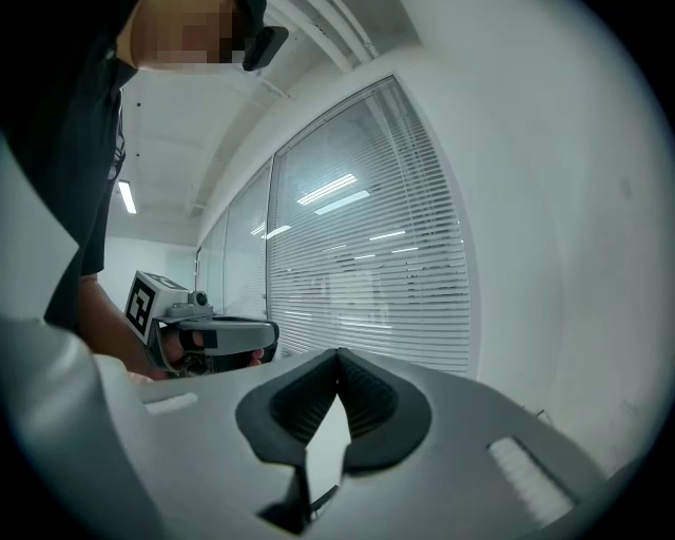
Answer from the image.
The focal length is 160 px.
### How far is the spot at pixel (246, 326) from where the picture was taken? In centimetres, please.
13.9 cm.

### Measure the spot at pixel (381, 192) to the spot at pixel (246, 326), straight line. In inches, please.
26.5 in.

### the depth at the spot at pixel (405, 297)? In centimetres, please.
53.3 cm.

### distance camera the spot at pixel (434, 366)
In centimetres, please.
44.1 cm.

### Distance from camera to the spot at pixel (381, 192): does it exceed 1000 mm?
No.

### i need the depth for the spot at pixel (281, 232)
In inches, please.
39.9 in.

